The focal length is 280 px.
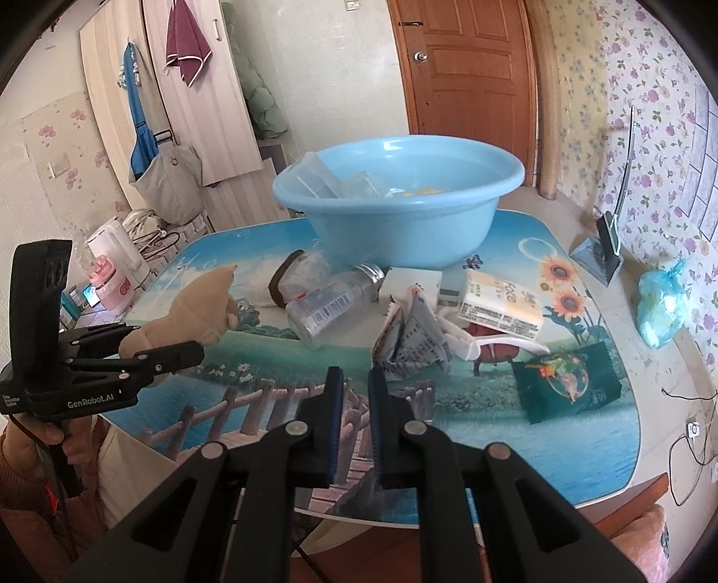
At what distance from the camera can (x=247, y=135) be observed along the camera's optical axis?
0.774 metres

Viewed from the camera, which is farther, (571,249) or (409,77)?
(409,77)

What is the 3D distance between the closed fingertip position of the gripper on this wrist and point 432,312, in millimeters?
76

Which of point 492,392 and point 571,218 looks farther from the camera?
point 571,218

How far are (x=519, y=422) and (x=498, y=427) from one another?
1.5 centimetres

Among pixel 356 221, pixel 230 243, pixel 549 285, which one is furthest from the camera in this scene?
pixel 230 243

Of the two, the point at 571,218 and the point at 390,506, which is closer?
the point at 390,506

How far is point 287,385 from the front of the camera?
18.9 centimetres

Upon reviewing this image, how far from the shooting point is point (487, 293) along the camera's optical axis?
0.571 ft

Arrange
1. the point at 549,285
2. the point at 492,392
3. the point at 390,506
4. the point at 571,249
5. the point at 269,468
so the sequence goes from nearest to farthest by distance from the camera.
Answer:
the point at 269,468 < the point at 390,506 < the point at 492,392 < the point at 549,285 < the point at 571,249

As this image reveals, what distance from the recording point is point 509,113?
1.223 m

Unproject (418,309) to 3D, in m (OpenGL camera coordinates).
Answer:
(0.040, -0.005, -0.174)

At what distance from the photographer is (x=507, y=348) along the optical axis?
7.01 inches

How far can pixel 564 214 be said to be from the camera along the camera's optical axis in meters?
1.251

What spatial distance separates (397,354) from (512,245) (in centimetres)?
20.4

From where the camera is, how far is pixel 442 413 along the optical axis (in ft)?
0.507

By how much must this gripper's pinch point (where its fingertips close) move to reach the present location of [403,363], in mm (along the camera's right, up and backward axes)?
(28, 0, -34)

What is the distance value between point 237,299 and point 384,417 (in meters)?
0.238

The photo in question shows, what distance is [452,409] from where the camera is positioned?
6.08 inches

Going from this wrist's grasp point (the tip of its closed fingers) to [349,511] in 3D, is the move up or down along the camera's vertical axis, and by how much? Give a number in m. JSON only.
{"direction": "down", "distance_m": 0.078}

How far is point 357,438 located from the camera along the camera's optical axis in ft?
0.499

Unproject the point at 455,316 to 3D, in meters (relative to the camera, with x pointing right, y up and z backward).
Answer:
(0.076, -0.011, -0.199)

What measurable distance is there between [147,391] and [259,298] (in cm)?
15.3

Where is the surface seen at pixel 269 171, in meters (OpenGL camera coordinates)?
(-0.355, 0.542, -1.004)

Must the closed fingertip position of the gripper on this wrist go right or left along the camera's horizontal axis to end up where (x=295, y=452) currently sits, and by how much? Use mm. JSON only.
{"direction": "left", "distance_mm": 18}

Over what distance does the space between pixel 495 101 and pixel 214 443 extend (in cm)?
191.5

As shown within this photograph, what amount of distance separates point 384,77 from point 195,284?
5.268ft
